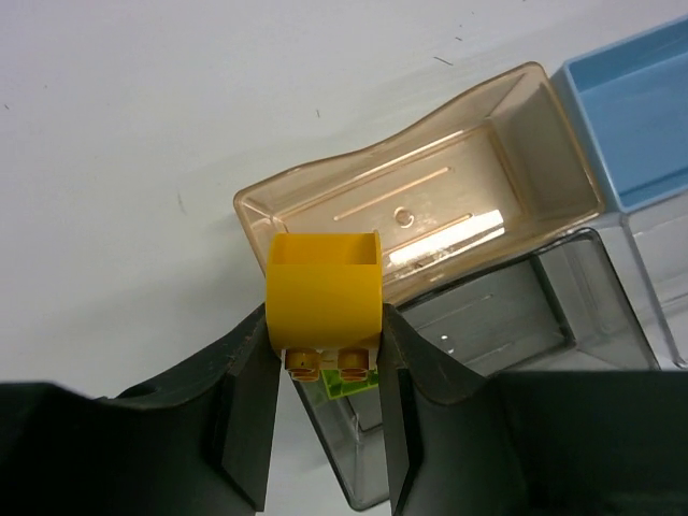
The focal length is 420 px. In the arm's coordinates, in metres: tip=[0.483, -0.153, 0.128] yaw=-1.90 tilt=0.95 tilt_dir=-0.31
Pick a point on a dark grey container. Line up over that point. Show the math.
Dark grey container: pixel (505, 312)
Spot straight below the gripper: (328, 310)
Gap right in the picture ≈ 0.101 m
Gap up in the picture ≈ -0.007 m
Picture right, in the arm's axes = (cos(yaw), sin(yaw)) = (cos(-1.90), sin(-1.90)) = (-0.323, -0.946)
Picture up, in the arm's axes = (-sin(yaw), cos(yaw)) = (0.946, -0.323)
Move = gap right * picture right + gap up * picture up = 0.101 * (-0.323, -0.946) + (-0.007) * (0.946, -0.323) = (-0.039, -0.093) m
New position = tip + move = (0.483, -0.153) + (-0.039, -0.093) = (0.444, -0.246) m
Length of the move = sqrt((-0.039)^2 + (-0.093)^2) = 0.101 m
Lined up already (within 0.02 m)? 0.101 >= 0.02, so no
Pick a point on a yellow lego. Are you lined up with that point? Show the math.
Yellow lego: pixel (325, 295)
Spot straight below the gripper: (328, 310)
Gap right in the picture ≈ 0.001 m
Gap up in the picture ≈ 0.006 m
Picture right, in the arm's axes = (cos(yaw), sin(yaw)) = (cos(-1.90), sin(-1.90)) = (-0.323, -0.946)
Picture up, in the arm's axes = (-sin(yaw), cos(yaw)) = (0.946, -0.323)
Move = gap right * picture right + gap up * picture up = 0.001 * (-0.323, -0.946) + 0.006 * (0.946, -0.323) = (0.005, -0.003) m
New position = tip + move = (0.483, -0.153) + (0.005, -0.003) = (0.488, -0.156) m
Length of the move = sqrt(0.005^2 + (-0.003)^2) = 0.006 m
Lined up (within 0.02 m)? 0.006 < 0.02, so yes
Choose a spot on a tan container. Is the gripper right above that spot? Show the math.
Tan container: pixel (452, 171)
Spot straight below the gripper: (328, 310)
Gap right in the picture ≈ 0.069 m
Gap up in the picture ≈ 0.080 m
Picture right, in the arm's axes = (cos(yaw), sin(yaw)) = (cos(-1.90), sin(-1.90)) = (-0.323, -0.946)
Picture up, in the arm's axes = (-sin(yaw), cos(yaw)) = (0.946, -0.323)
Move = gap right * picture right + gap up * picture up = 0.069 * (-0.323, -0.946) + 0.080 * (0.946, -0.323) = (0.053, -0.091) m
New position = tip + move = (0.483, -0.153) + (0.053, -0.091) = (0.536, -0.244) m
Length of the move = sqrt(0.053^2 + (-0.091)^2) = 0.105 m
Lined up (within 0.02 m)? 0.105 >= 0.02, so no
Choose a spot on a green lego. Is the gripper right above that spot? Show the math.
Green lego: pixel (340, 390)
Spot straight below the gripper: (328, 310)
Gap right in the picture ≈ -0.001 m
Gap up in the picture ≈ -0.048 m
Picture right, in the arm's axes = (cos(yaw), sin(yaw)) = (cos(-1.90), sin(-1.90)) = (-0.323, -0.946)
Picture up, in the arm's axes = (-sin(yaw), cos(yaw)) = (0.946, -0.323)
Move = gap right * picture right + gap up * picture up = -0.001 * (-0.323, -0.946) + (-0.048) * (0.946, -0.323) = (-0.045, 0.016) m
New position = tip + move = (0.483, -0.153) + (-0.045, 0.016) = (0.438, -0.137) m
Length of the move = sqrt((-0.045)^2 + 0.016^2) = 0.048 m
Lined up (within 0.02 m)? 0.048 >= 0.02, so no
